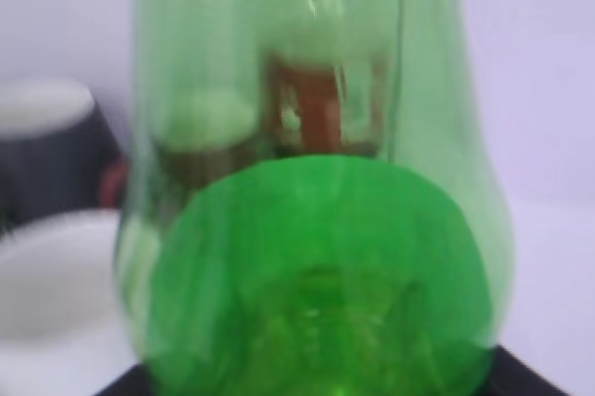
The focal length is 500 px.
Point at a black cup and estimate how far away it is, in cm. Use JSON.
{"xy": [63, 165], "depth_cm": 34.3}
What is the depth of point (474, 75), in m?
0.353
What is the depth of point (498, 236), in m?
0.376
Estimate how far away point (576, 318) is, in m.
0.319
